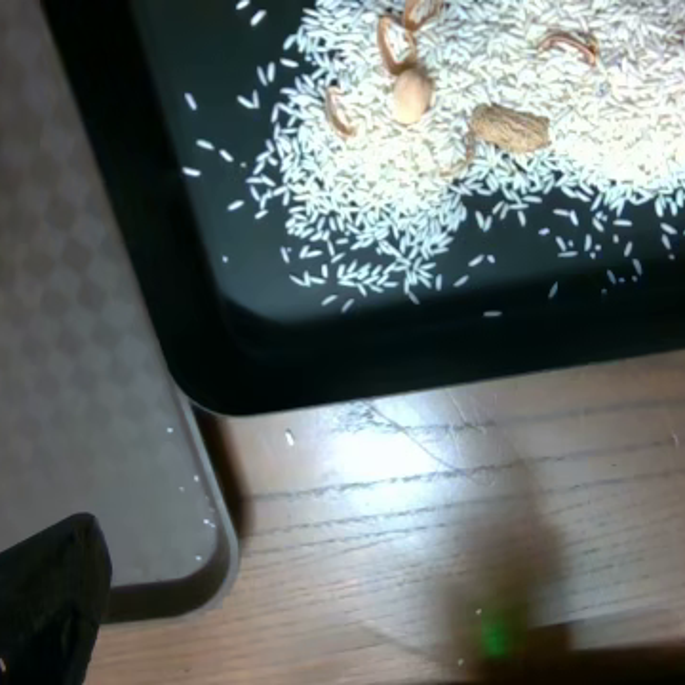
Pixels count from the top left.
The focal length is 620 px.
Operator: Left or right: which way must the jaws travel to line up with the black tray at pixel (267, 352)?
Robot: left
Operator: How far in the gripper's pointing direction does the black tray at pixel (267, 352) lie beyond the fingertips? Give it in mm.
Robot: 163
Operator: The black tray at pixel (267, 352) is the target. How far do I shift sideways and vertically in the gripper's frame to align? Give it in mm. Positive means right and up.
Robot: -57, -42
